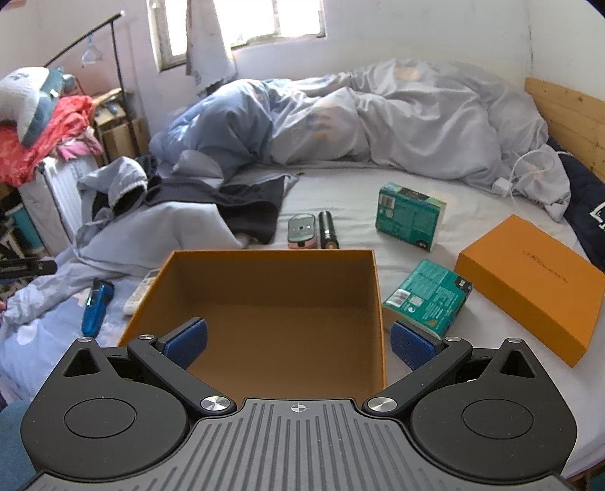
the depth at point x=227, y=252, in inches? 15.3
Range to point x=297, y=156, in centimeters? 90.4
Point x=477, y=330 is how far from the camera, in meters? 0.370
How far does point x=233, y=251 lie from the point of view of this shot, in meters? 0.389
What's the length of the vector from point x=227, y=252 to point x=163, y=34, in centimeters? 159.7
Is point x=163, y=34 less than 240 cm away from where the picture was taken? Yes.
